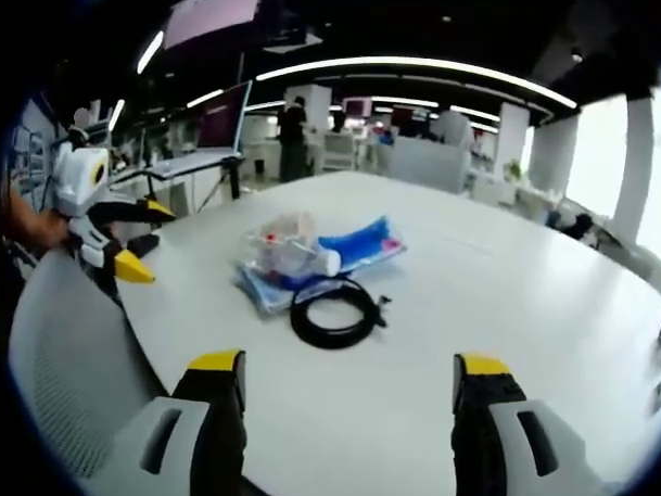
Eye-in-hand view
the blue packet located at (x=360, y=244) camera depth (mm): 367
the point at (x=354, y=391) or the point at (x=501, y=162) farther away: point at (x=501, y=162)
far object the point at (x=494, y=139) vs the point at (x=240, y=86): point at (x=494, y=139)
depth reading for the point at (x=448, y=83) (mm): 3685
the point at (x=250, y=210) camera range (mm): 616
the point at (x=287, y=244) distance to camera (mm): 308
